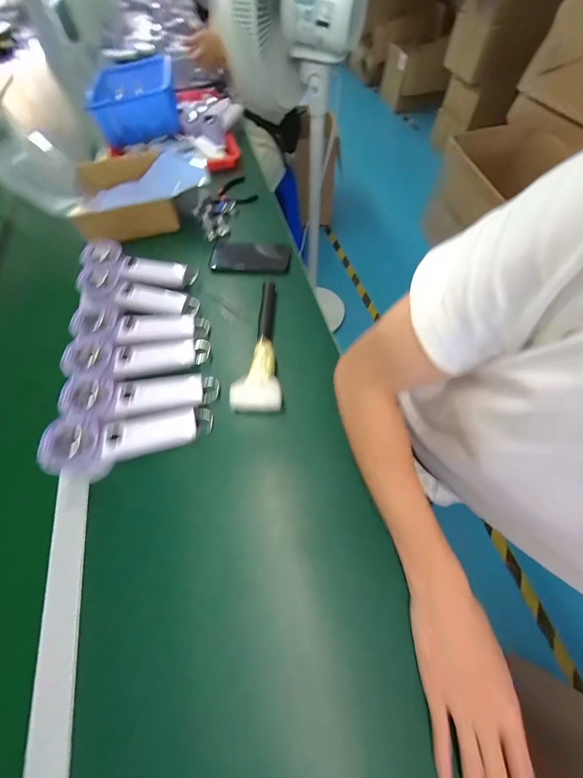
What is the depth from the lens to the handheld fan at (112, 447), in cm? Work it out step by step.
Opposite edges: (39, 443), (211, 430)
Actual size across the line of sight ≈ 22.9 cm
Size in pixels = √((211 - 39)² + (443 - 430)²) = 172 px
Focal length ≈ 280 px
Depth = focal length · actual size / size in pixels = 280 · 22.9 / 172 = 37.3 cm
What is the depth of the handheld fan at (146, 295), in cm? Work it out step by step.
Opposite edges: (79, 289), (196, 299)
Actual size across the line of sight ≈ 20.6 cm
Size in pixels = √((196 - 79)² + (299 - 289)²) = 117 px
Depth = focal length · actual size / size in pixels = 280 · 20.6 / 117 = 49.3 cm
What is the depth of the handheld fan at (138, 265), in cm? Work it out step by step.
Opposite edges: (82, 249), (193, 284)
Actual size across the line of sight ≈ 21.6 cm
Size in pixels = √((193 - 82)² + (284 - 249)²) = 116 px
Depth = focal length · actual size / size in pixels = 280 · 21.6 / 116 = 52.1 cm
